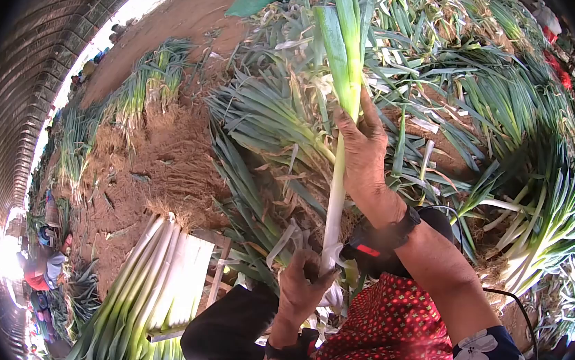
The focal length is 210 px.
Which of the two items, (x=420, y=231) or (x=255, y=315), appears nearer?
(x=420, y=231)

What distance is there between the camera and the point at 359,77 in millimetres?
280

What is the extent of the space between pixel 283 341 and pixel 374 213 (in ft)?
0.825

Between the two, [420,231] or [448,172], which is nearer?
[420,231]

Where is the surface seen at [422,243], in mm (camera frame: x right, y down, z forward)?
(179, 83, 229)

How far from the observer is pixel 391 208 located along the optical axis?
24.4 cm

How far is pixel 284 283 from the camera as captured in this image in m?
0.309

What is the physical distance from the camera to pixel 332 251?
33.4 centimetres

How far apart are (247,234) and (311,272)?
54.6 centimetres

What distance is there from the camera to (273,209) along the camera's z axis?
33.40 inches

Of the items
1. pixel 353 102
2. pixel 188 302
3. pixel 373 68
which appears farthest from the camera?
pixel 373 68

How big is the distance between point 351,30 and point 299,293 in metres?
0.414

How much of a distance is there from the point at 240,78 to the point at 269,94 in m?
0.257

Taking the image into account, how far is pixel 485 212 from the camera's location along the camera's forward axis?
0.584m

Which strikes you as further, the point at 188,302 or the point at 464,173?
the point at 464,173

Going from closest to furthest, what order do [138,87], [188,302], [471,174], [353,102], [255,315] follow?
[353,102]
[255,315]
[188,302]
[471,174]
[138,87]

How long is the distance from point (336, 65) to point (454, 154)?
0.832m

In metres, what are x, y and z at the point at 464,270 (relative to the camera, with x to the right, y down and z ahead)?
(0.245, 0.122, 0.196)

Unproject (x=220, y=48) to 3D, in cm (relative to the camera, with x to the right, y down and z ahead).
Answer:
(-59.3, -117.1, 155.3)

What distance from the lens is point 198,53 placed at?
164.4 centimetres

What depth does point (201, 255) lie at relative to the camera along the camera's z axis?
632 mm

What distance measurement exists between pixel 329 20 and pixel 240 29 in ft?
6.169

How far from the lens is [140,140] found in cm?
141.3
